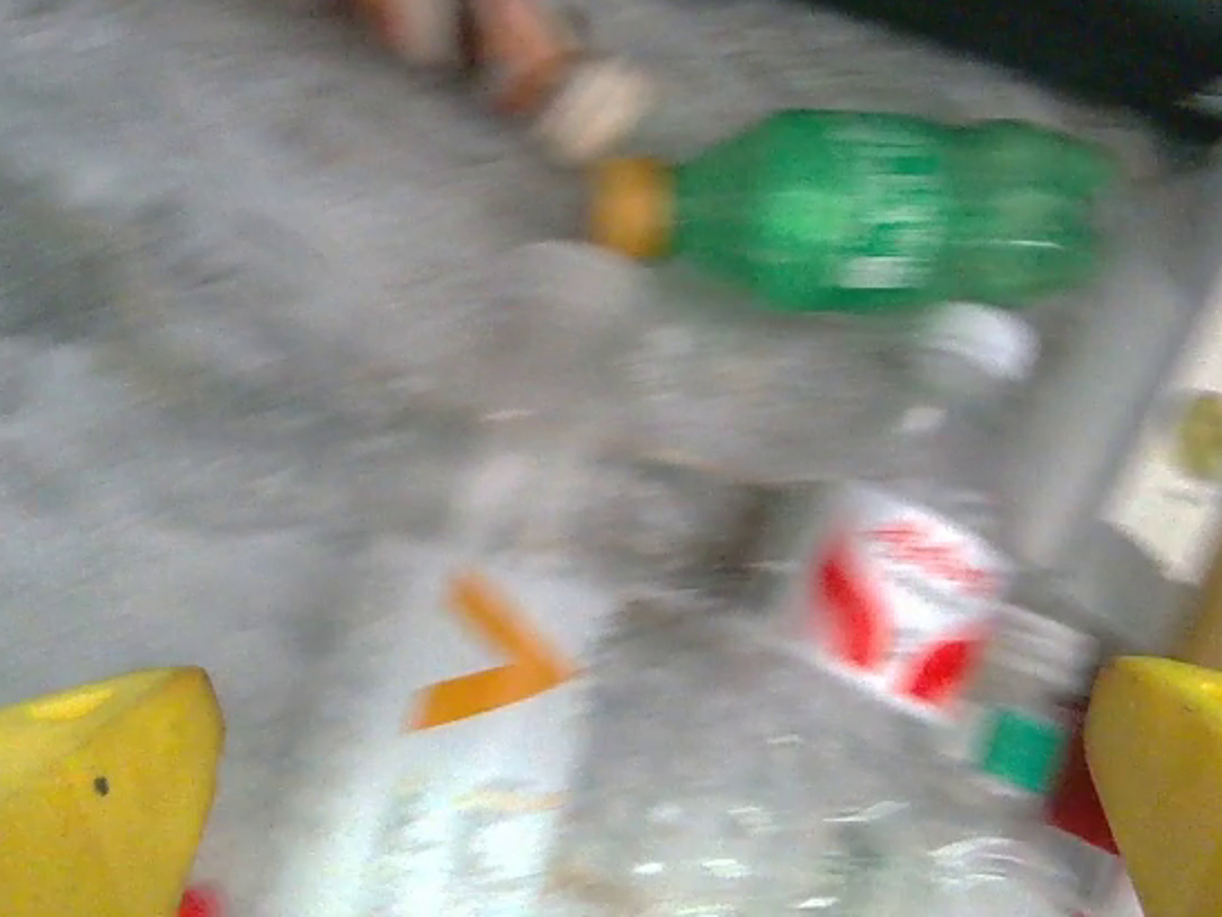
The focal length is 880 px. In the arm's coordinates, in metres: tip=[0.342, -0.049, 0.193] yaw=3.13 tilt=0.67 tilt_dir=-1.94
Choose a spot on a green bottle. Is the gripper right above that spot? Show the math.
Green bottle: pixel (828, 208)
Spot straight below the gripper: (516, 616)
Offset right in the image: about 0.083 m
Offset up in the image: about 0.107 m
Image right, in the arm's axes = (cos(yaw), sin(yaw)) = (cos(3.13), sin(3.13)) = (-1.000, 0.012)
Image up, in the arm's axes = (-sin(yaw), cos(yaw)) = (-0.012, -1.000)
Move = offset right * image right + offset up * image up = 0.083 * (-1.000, 0.012) + 0.107 * (-0.012, -1.000) = (-0.084, -0.106) m
Target = tip + move = (0.342, -0.049) + (-0.084, -0.106) = (0.258, -0.155) m
Distance to move = sqrt((-0.084)^2 + (-0.106)^2) = 0.135 m
Lined up (within 0.02 m)? 0.135 >= 0.02, so no
